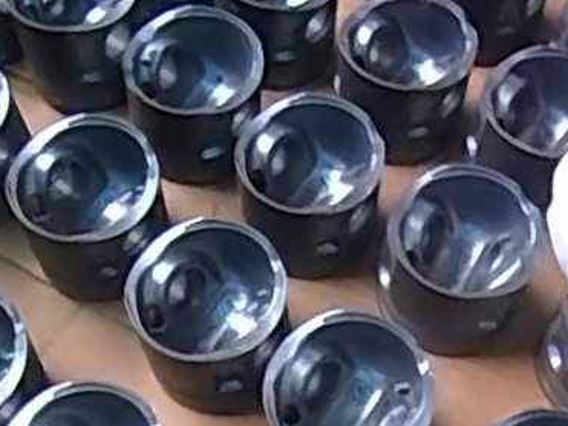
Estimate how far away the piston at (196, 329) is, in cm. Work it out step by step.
Opposite edges: (209, 218), (209, 414)
True size ~ 11.0 cm
Size in the image = 414 - 218 = 196 px
Focal length ~ 950 px
Distance from the camera = focal length * true size / size in the image = 950 * 11.0 / 196 = 53.3 cm
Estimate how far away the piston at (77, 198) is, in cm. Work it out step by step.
Opposite edges: (86, 114), (86, 303)
True size ~ 11.3 cm
Size in the image = 303 - 114 = 189 px
Distance from the camera = focal length * true size / size in the image = 950 * 11.3 / 189 = 56.8 cm
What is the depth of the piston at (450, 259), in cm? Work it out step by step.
Opposite edges: (460, 163), (460, 356)
True size ~ 11.2 cm
Size in the image = 356 - 163 = 193 px
Distance from the camera = focal length * true size / size in the image = 950 * 11.2 / 193 = 55.1 cm
